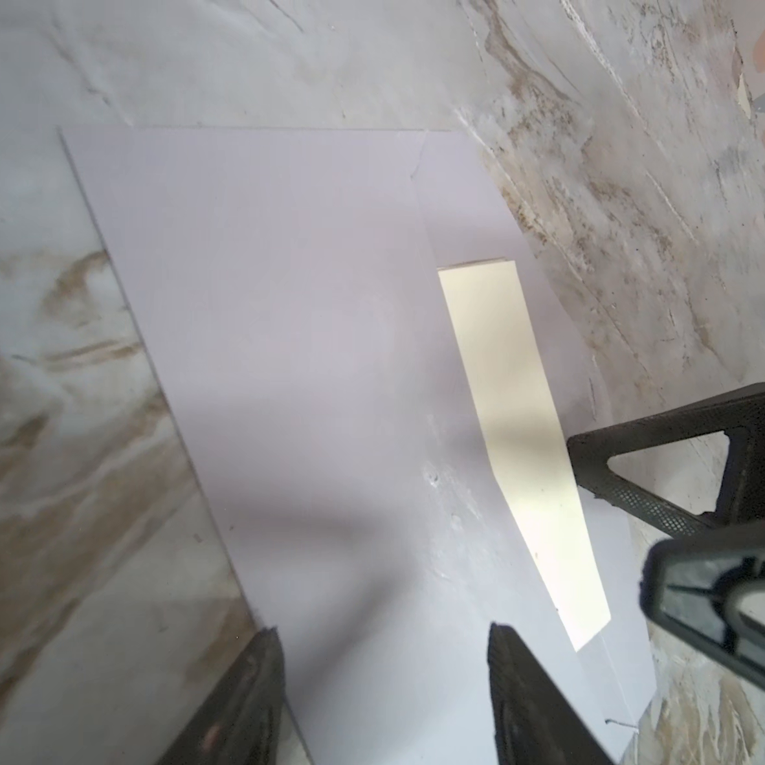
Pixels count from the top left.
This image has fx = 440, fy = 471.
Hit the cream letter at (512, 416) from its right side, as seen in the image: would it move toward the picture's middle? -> yes
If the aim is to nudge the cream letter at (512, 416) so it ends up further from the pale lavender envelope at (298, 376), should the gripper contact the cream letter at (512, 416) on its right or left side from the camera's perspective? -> left
